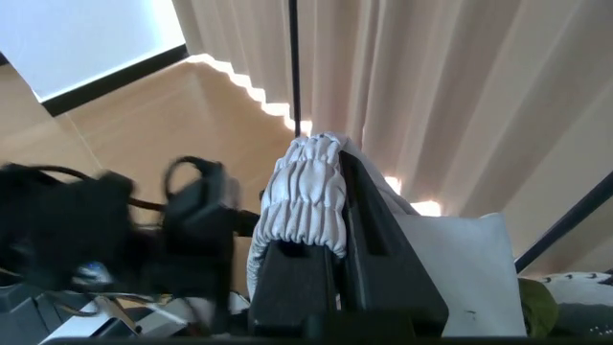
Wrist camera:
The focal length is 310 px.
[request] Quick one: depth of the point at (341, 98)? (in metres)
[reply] 1.127
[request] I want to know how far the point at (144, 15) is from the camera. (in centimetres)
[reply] 172.0
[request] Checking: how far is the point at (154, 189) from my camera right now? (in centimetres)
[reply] 130.7
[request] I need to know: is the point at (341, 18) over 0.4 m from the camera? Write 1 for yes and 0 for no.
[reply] 1
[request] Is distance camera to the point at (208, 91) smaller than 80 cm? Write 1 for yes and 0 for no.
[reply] 0
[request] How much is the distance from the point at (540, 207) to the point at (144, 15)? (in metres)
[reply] 2.015
